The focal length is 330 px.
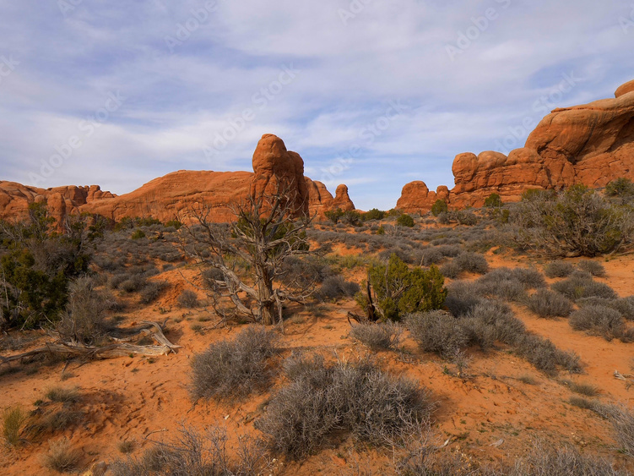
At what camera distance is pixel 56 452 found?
316 centimetres

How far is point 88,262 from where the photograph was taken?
456 inches

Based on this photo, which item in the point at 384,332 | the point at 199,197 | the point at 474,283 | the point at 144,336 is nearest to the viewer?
the point at 384,332

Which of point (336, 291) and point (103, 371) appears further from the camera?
point (336, 291)

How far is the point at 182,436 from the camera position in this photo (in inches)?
138

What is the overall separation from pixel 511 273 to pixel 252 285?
25.1ft

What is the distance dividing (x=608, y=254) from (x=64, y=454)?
15.3 m

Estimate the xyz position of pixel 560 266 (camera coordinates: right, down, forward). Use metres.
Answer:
(7.30, 0.87, 10.35)

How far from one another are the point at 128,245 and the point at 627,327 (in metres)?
19.4

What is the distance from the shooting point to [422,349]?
17.1ft

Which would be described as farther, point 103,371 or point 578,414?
point 103,371

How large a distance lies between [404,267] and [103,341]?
20.4ft

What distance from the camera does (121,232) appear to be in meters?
26.1

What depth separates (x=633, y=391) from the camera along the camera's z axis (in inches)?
180

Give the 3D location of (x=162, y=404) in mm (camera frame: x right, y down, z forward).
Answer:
(-2115, 2265, 4368)

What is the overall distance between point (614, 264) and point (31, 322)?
53.1 ft

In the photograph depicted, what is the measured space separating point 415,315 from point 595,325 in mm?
3598

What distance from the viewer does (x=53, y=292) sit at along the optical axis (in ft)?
23.6

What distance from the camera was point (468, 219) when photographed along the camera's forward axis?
2669 cm

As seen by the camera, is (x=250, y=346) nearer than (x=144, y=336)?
Yes

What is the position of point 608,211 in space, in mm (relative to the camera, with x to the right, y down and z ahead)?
(10354, -931, 12375)

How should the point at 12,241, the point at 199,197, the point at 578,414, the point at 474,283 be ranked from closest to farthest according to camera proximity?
the point at 578,414 → the point at 474,283 → the point at 12,241 → the point at 199,197

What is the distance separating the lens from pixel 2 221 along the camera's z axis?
14.7 meters
